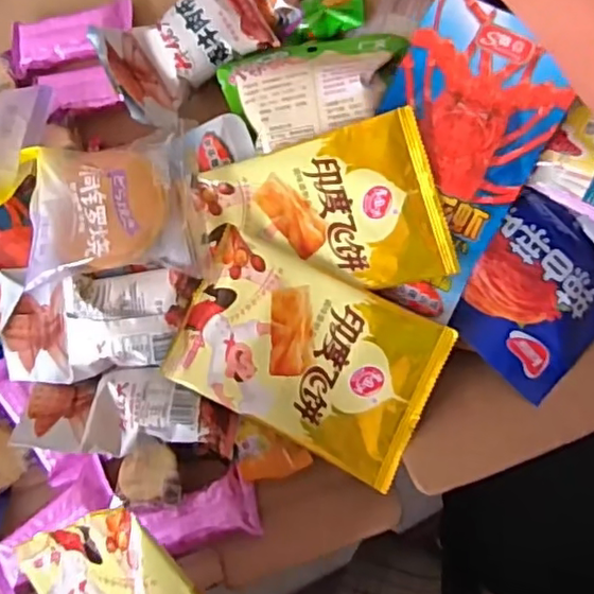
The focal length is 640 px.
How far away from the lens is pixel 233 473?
0.43 metres

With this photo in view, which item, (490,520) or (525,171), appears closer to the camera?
(525,171)

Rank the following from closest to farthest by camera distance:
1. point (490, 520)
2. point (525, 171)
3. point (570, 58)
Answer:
point (570, 58), point (525, 171), point (490, 520)

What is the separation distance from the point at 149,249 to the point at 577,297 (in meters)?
0.27

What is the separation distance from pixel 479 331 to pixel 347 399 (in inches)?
3.63

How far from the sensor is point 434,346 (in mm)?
391

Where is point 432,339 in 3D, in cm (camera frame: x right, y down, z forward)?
(8.0, 2.3, 39.1)

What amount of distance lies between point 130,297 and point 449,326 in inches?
7.82

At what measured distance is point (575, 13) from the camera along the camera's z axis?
0.31 m

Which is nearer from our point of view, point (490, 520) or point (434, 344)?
point (434, 344)

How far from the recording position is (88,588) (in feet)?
1.19

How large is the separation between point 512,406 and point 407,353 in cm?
6.8

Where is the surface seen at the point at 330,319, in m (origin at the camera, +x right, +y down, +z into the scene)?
(0.020, 0.012, 0.397)

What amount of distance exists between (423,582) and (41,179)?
1.189 ft

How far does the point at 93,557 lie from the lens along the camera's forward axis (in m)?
0.35

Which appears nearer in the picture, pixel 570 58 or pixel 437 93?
pixel 570 58

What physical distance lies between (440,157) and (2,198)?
0.28 metres

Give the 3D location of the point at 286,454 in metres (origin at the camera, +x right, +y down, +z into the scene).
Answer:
(-0.007, 0.097, 0.420)

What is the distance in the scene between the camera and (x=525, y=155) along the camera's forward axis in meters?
0.38

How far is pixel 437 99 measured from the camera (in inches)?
15.07

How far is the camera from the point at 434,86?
0.38m

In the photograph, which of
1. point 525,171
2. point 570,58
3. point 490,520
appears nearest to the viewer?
point 570,58

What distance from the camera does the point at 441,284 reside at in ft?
1.31
